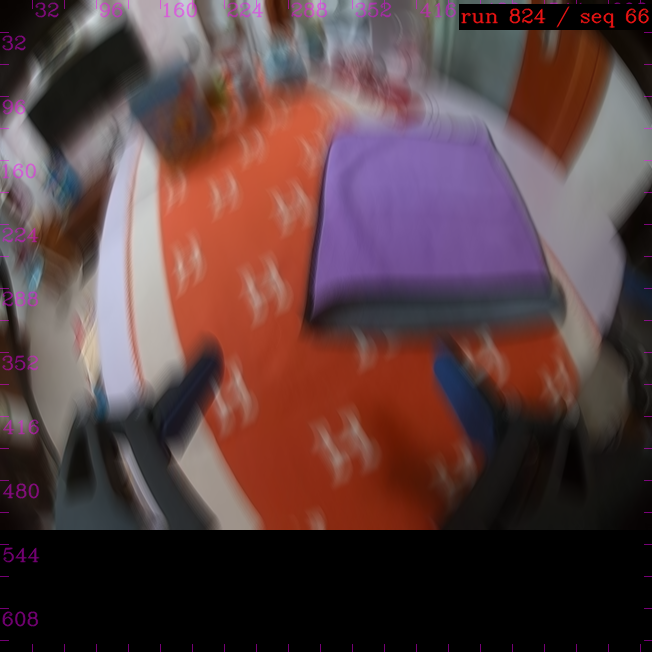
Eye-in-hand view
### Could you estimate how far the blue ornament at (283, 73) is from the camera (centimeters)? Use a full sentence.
Relative to the camera, the blue ornament at (283, 73) sits at a depth of 42.5 centimeters.

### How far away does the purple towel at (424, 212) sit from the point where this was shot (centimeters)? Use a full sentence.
Looking through the camera, the purple towel at (424, 212) is about 26.9 centimeters away.

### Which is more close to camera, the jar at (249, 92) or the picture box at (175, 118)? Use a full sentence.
Out of the jar at (249, 92) and the picture box at (175, 118), closest to the camera is the picture box.

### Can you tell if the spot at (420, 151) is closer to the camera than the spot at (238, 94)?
yes

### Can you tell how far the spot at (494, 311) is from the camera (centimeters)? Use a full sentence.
Measured from the camera, the spot at (494, 311) is 20.1 centimeters away.

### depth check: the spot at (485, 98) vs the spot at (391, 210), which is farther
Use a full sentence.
Of the spot at (485, 98) and the spot at (391, 210), the one with the larger depth is the spot at (485, 98).

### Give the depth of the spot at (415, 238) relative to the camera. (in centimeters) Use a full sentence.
Seen from the camera, the spot at (415, 238) lies at a depth of 25.6 centimeters.

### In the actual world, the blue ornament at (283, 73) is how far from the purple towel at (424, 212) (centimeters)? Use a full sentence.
The Euclidean distance from the blue ornament at (283, 73) to the purple towel at (424, 212) measures 46.2 centimeters.

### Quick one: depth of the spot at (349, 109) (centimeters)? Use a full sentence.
The distance between the lens and the spot at (349, 109) is 40.1 centimeters.

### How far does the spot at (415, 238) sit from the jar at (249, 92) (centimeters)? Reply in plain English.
Straight-line distance, the jar at (249, 92) to the spot at (415, 238): 42.4 centimeters.

